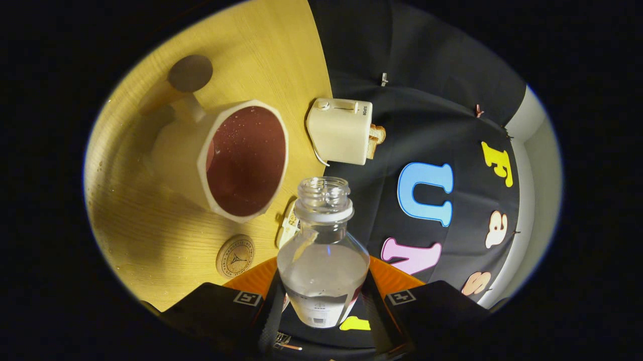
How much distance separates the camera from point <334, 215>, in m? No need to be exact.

0.09 metres

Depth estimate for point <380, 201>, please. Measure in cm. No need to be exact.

65 centimetres

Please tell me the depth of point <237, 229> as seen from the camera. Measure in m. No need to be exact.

0.21 metres

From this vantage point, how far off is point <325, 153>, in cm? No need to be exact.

47 centimetres

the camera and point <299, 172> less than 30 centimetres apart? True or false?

false

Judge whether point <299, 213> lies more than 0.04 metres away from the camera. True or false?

true

